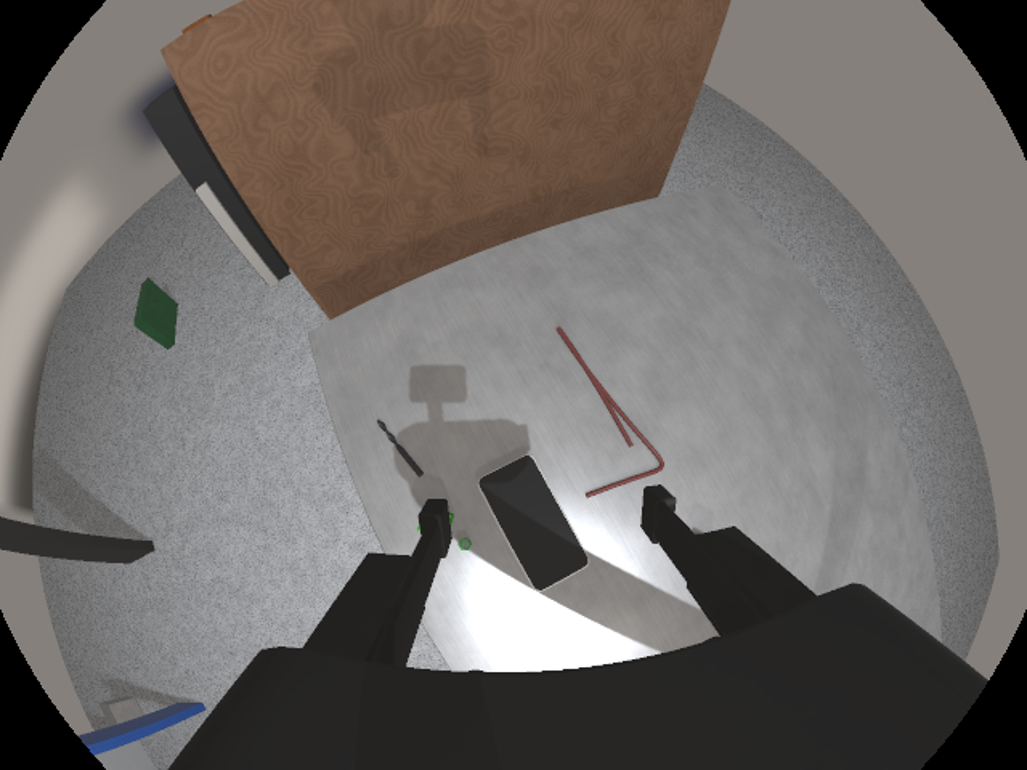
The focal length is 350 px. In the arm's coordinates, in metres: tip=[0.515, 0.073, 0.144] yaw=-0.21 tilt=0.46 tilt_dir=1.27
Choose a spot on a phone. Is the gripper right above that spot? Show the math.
Phone: pixel (533, 522)
Where the gripper would land: (520, 514)
Offset right in the image ≈ 0.013 m
Offset up in the image ≈ -0.008 m
Image right, in the arm's axes = (cos(yaw), sin(yaw)) = (cos(-0.21), sin(-0.21)) = (0.978, -0.208)
Image up, in the arm's axes = (-sin(yaw), cos(yaw)) = (0.208, 0.978)
Move = offset right × image right + offset up × image up = 0.013 × (0.978, -0.208) + (-0.008) × (0.208, 0.978) = (0.011, -0.011) m
Goal = tip + move = (0.515, 0.073) + (0.011, -0.011) = (0.526, 0.062) m
Distance to move = √(0.011² + (-0.011)²) = 0.016 m
Lined up (within 0.02 m)? 0.016 < 0.02, so yes
